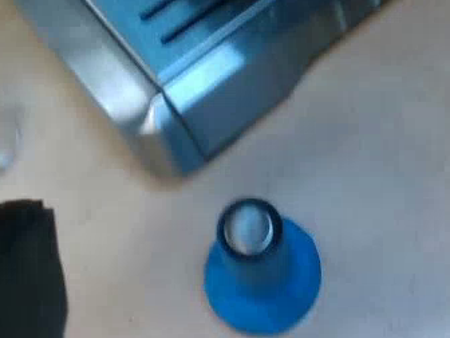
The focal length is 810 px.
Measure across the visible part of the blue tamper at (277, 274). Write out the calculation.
Actual size ≈ 4.9 cm
Opposite edges: (209, 253), (319, 287)
Size in the image = √((319 − 209)² + (287 − 253)²) = 115 px
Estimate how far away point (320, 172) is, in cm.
38.0
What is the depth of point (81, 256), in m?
0.37
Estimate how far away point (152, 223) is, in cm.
37.4
